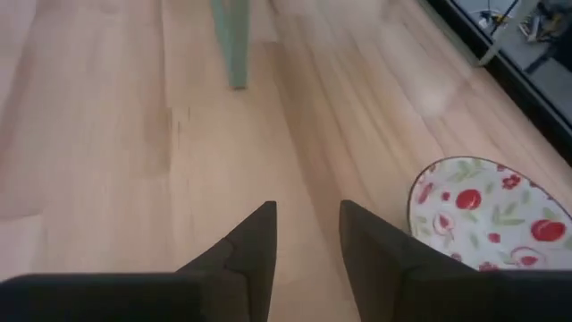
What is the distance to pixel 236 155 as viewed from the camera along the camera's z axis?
25.9cm

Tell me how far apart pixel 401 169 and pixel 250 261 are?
243 mm

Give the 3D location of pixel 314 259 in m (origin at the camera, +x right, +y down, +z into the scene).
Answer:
(0.022, 0.073, 0.220)

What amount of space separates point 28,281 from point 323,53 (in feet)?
1.160

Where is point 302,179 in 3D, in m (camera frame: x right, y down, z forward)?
(0.015, 0.014, 0.255)

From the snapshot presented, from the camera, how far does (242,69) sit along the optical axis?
28.3cm

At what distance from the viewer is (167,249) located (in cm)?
21.0

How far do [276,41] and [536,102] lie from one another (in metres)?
0.303

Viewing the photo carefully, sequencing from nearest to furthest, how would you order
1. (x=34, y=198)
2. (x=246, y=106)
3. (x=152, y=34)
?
(x=34, y=198) < (x=246, y=106) < (x=152, y=34)

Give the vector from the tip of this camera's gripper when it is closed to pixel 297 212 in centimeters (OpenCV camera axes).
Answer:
(-0.1, 2.2, 12.9)

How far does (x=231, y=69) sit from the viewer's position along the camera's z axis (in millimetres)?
281

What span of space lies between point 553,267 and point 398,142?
0.149 meters

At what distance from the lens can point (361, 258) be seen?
0.084 m

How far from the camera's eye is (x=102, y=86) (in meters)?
0.281

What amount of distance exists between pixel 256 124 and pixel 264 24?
159 mm

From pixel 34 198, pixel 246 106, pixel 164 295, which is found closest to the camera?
pixel 164 295

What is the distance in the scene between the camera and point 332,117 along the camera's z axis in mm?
296

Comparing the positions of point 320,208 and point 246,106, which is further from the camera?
point 246,106

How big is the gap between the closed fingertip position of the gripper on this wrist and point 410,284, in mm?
52

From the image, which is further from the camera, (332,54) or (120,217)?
(332,54)

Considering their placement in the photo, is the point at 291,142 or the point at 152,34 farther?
the point at 152,34

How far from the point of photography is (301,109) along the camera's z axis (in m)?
0.296

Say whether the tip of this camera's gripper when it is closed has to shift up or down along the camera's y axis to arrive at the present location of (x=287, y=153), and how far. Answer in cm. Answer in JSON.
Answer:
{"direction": "up", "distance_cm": 2.8}

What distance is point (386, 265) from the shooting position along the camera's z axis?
0.070 meters

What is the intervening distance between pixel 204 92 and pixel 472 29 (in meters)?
0.353

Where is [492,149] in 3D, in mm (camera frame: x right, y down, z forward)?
(218, -14, 301)

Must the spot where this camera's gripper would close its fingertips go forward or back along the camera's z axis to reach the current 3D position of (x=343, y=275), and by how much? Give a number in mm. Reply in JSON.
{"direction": "forward", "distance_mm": 108}
